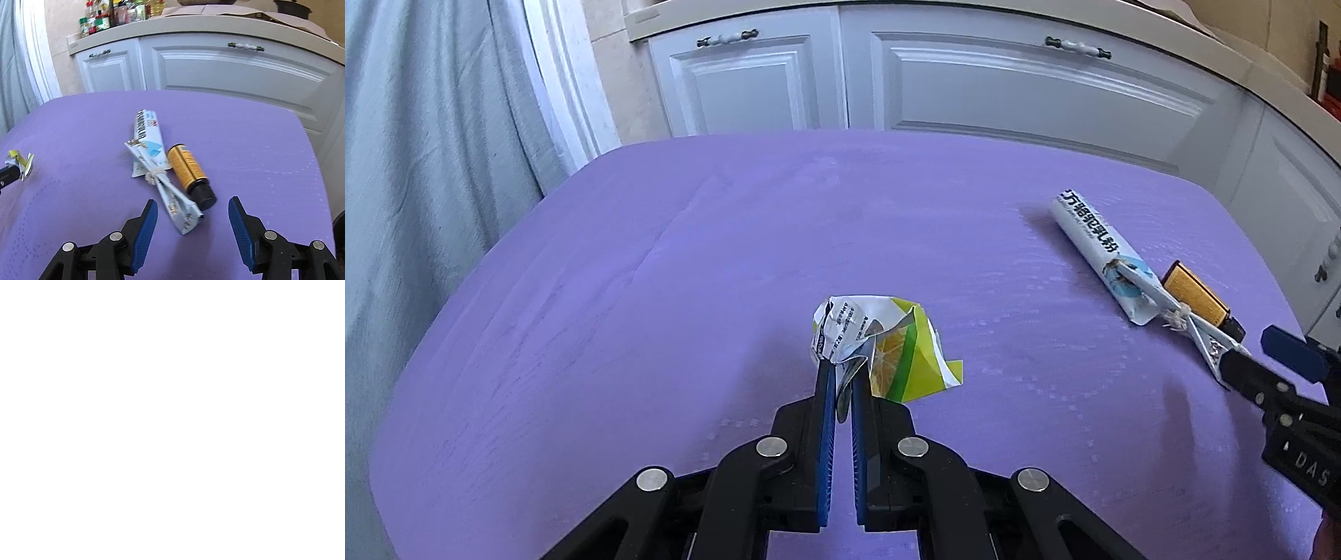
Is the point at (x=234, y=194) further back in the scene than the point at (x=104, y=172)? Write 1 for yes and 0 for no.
0
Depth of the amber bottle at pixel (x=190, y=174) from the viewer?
It's roughly 14.8 centimeters from the lens.
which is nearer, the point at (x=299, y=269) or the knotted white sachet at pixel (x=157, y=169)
The point at (x=299, y=269), it seems.
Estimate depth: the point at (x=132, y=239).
About 7.4 centimeters.
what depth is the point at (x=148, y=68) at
That's 65.2 centimeters.
